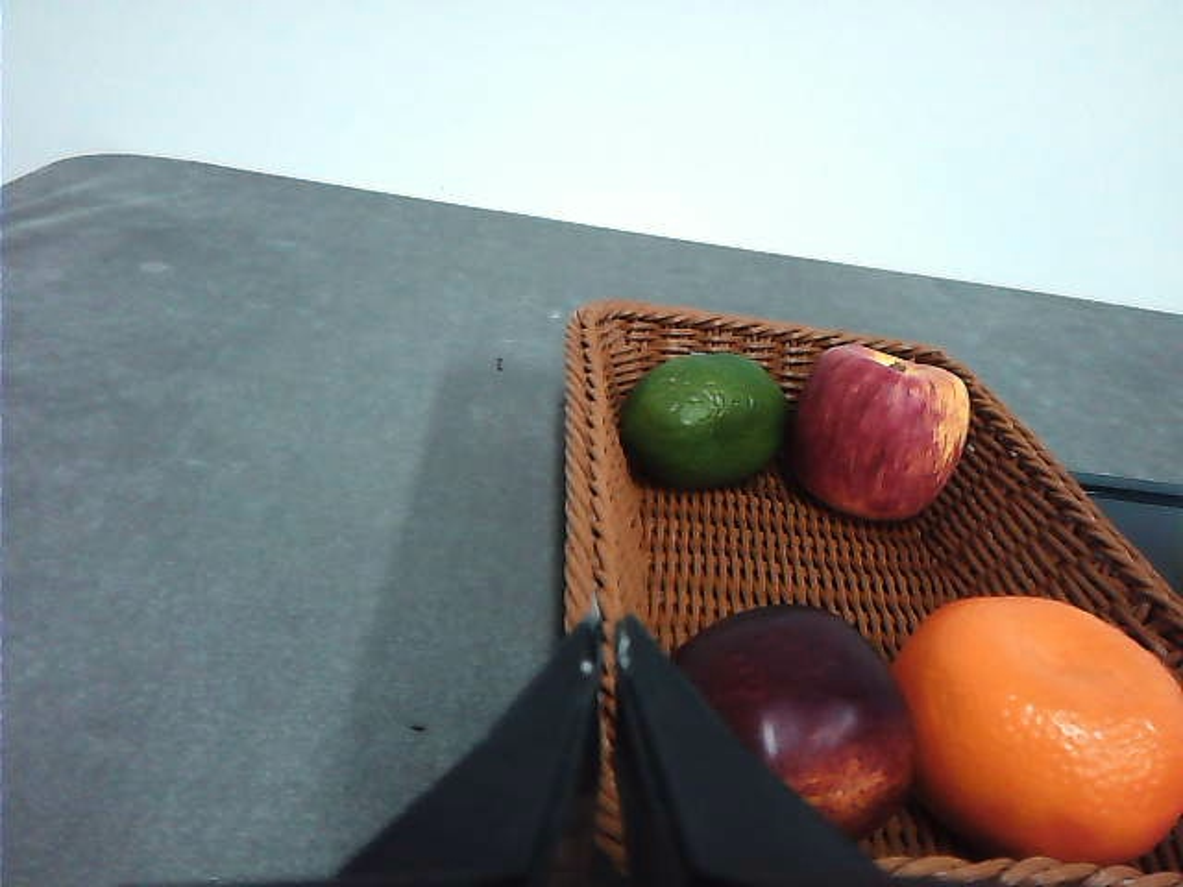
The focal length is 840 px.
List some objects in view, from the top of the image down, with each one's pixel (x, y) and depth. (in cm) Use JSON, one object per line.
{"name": "red apple", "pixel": [878, 435], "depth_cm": 33.7}
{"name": "brown wicker basket", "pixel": [1012, 518], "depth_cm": 33.5}
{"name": "red apple", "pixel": [797, 686], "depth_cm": 20.0}
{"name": "orange fruit", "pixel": [1043, 729], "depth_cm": 20.9}

